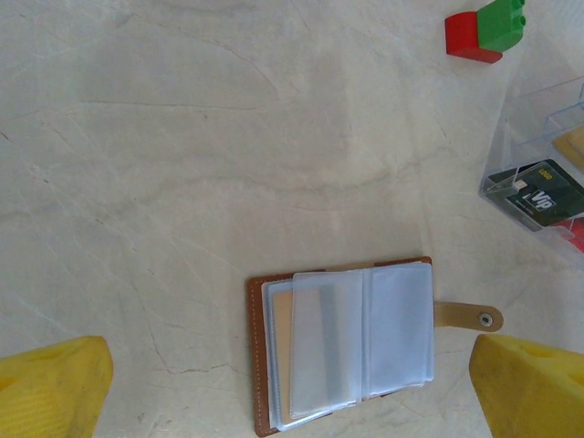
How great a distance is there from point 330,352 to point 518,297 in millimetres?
230

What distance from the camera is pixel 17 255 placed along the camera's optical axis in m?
0.179

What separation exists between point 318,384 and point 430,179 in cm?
18.9

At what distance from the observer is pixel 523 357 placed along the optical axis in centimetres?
7.5

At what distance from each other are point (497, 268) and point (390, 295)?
0.469 ft

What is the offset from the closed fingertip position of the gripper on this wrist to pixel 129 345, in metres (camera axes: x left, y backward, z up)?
(0.090, -0.108, -0.035)

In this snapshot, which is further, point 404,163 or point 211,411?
point 404,163

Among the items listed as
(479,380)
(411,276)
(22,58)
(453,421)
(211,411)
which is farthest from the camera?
(453,421)

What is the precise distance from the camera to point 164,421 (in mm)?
208

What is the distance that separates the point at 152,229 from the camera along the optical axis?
0.207 metres

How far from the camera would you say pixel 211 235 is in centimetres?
22.2

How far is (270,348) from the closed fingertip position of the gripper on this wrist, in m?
0.149

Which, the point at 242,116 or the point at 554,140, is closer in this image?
the point at 242,116

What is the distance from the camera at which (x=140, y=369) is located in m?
0.203

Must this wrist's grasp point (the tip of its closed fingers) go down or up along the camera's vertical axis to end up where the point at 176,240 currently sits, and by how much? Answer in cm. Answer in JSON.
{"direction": "up", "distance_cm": 2.3}

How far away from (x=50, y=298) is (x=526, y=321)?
41.1 cm

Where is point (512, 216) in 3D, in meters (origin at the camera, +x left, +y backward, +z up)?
(-0.221, -0.349, 0.003)

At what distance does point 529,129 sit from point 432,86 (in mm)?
134

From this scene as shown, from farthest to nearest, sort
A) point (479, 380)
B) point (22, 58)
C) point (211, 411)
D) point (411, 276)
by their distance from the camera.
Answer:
point (411, 276), point (211, 411), point (22, 58), point (479, 380)

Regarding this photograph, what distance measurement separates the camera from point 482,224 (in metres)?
0.333

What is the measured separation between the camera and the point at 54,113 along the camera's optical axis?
0.612ft

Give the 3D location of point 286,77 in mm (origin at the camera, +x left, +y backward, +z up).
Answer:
(0, -246, 99)

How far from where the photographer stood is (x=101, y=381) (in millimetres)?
90

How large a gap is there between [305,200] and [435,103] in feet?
0.513

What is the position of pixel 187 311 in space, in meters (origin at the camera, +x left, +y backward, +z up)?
(0.060, -0.215, -0.055)

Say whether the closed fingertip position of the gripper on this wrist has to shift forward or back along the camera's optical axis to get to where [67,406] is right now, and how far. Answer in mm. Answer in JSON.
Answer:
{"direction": "back", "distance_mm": 17}

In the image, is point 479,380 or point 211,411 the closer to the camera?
point 479,380
